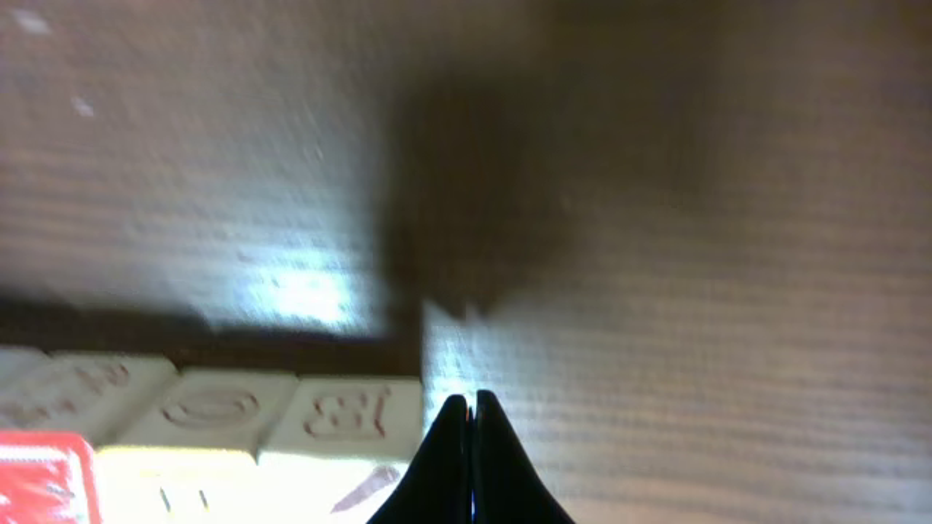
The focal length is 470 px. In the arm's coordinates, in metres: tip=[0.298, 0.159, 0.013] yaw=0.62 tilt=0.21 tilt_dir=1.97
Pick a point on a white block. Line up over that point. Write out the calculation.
White block: pixel (341, 446)
Going straight down, the gripper lands at: (456, 376)
Offset right in the image ≈ -0.025 m
Offset up in the image ≈ -0.004 m
Image right, in the arm's axes = (cos(yaw), sin(yaw)) = (cos(0.62), sin(0.62)) = (0.814, 0.581)
Image up, in the arm's axes = (-sin(yaw), cos(yaw)) = (-0.581, 0.814)
Move = offset right * image right + offset up * image up = -0.025 * (0.814, 0.581) + (-0.004) * (-0.581, 0.814) = (-0.018, -0.018) m
New position = tip + move = (0.298, 0.159) + (-0.018, -0.018) = (0.280, 0.141) m
Distance to move = sqrt((-0.018)^2 + (-0.018)^2) = 0.025 m
Lined up already (within 0.02 m)? 0.025 >= 0.02, so no
